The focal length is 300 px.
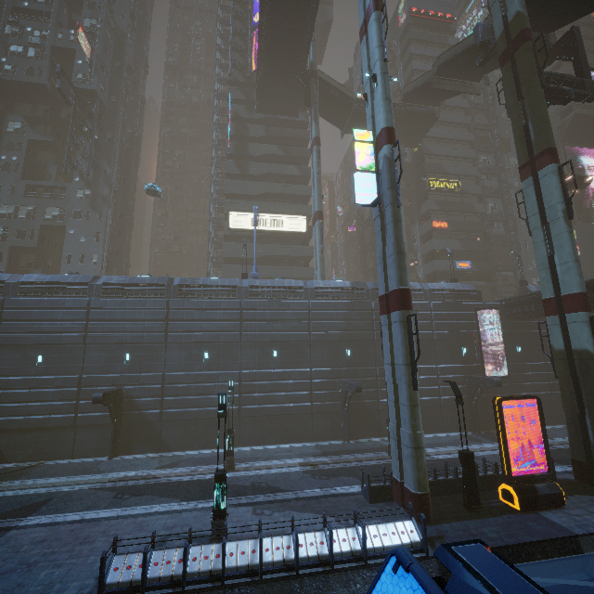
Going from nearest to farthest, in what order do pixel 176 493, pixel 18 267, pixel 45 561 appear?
pixel 45 561
pixel 176 493
pixel 18 267

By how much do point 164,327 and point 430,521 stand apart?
21443 mm

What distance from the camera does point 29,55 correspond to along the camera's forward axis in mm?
38781

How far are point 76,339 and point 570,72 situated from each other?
80.8m

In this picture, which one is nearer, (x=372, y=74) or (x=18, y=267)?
(x=372, y=74)

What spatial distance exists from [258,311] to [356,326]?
355 inches

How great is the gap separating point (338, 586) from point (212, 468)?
39.2ft

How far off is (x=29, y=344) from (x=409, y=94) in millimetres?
46472

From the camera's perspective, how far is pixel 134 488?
16562mm

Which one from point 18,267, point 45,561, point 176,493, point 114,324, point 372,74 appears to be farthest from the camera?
point 18,267

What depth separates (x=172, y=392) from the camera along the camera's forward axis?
77.2 feet

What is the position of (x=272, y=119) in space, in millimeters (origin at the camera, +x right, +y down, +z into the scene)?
(-3613, -26107, 43625)

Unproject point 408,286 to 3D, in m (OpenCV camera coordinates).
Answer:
(5.50, -0.52, 14.59)

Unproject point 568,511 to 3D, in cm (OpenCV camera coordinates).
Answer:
(1215, 962, 1330)

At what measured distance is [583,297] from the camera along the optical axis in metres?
16.3

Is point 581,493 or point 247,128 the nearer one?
point 581,493

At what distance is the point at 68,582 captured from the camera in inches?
381

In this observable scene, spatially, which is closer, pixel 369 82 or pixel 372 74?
pixel 372 74

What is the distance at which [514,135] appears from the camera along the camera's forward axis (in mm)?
20375

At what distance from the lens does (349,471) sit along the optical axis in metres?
18.3

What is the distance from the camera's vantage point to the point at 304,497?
49.8ft

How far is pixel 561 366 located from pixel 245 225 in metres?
33.9

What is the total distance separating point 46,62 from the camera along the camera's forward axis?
128 feet
